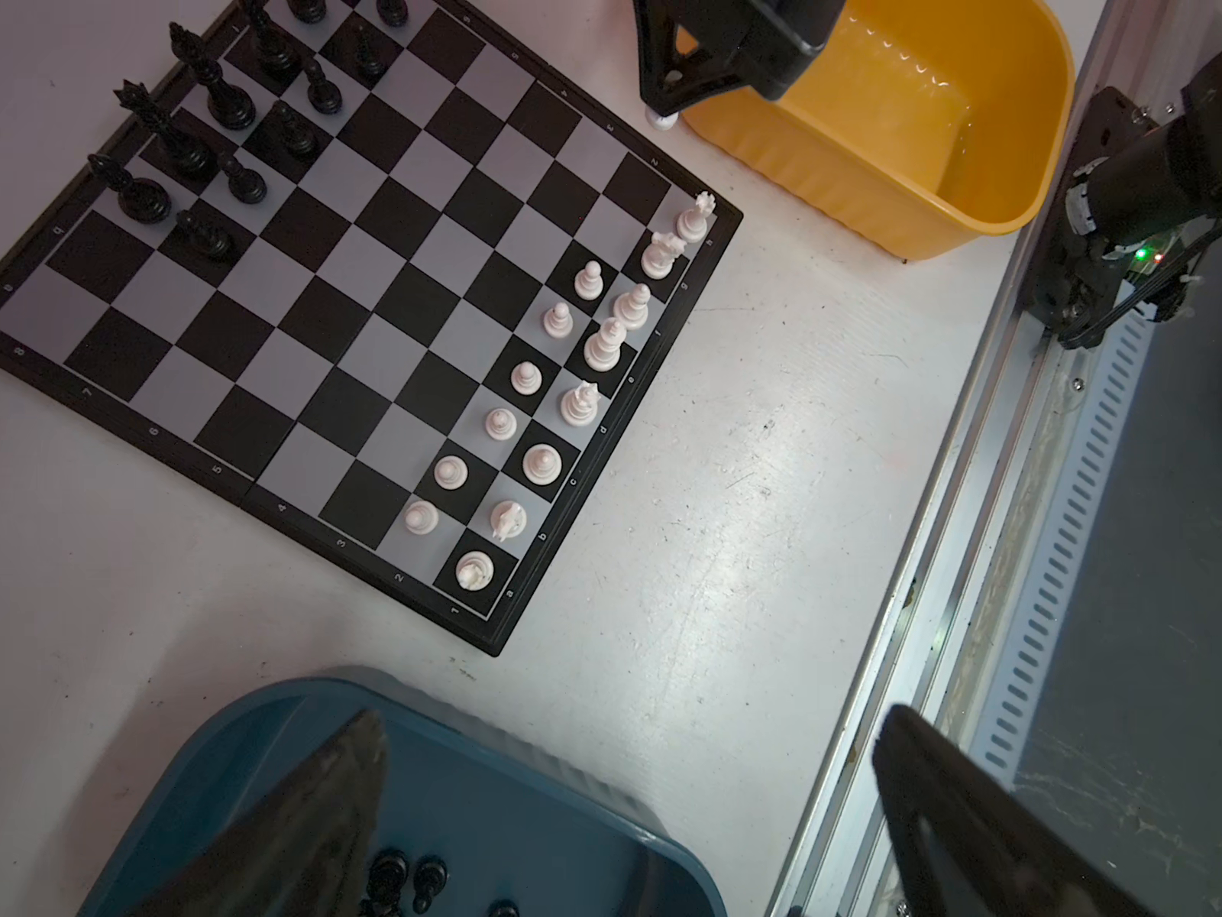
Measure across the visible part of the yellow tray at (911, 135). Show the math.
Real size ~ 22.7 cm
Edges: (694, 129), (1064, 129)
Size in pixels = 1064 - 694 = 370 px
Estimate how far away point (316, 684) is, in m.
0.20
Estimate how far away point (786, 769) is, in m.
0.31
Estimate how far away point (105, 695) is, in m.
0.24
